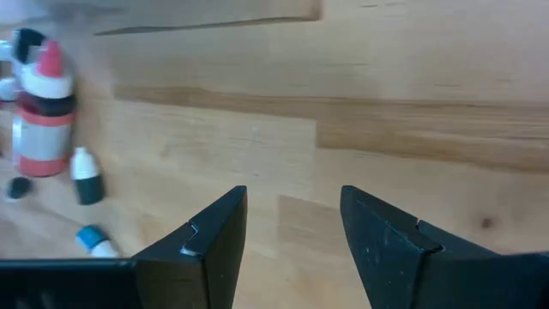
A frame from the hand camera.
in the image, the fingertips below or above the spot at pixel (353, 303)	Above.
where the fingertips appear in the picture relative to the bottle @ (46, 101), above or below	Below.
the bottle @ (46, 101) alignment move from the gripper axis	Left 18.2 centimetres, then up 2.0 centimetres.
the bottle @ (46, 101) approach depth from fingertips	11.2 centimetres.
